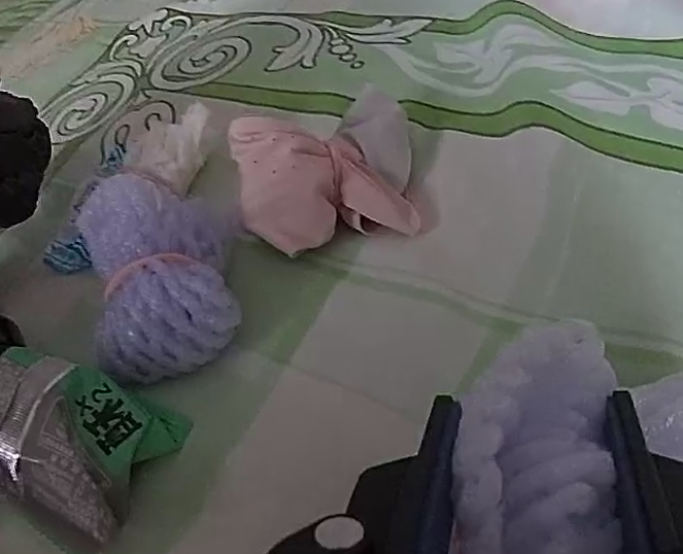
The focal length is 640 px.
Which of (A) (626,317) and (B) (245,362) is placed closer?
(A) (626,317)

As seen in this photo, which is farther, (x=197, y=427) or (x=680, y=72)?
(x=680, y=72)

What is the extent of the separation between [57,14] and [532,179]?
1.834ft

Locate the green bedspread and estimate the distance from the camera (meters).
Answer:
[634,118], 0.230 meters

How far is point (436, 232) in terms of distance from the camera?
22.9 cm

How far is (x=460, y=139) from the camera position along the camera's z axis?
259 millimetres

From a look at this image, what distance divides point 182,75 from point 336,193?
20.3 centimetres

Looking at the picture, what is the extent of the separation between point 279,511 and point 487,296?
9.5 cm

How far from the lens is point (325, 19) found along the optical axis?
37.9 centimetres

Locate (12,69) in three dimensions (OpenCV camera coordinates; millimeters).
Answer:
(-317, -178, 508)

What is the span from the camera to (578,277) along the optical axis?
7.62 inches

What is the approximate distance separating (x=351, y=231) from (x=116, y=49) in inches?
12.51

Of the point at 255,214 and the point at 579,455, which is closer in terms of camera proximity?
the point at 579,455

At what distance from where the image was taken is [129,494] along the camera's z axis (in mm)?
200

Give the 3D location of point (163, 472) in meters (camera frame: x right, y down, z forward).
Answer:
(-0.063, 0.064, 0.202)

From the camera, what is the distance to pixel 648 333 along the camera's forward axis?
17.2 centimetres

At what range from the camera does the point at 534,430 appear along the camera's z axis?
4.46 inches

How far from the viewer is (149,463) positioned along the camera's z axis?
8.10 inches

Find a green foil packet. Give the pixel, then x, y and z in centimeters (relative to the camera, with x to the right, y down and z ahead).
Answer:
(82, 439), at (-8.7, 5.1, 18.9)
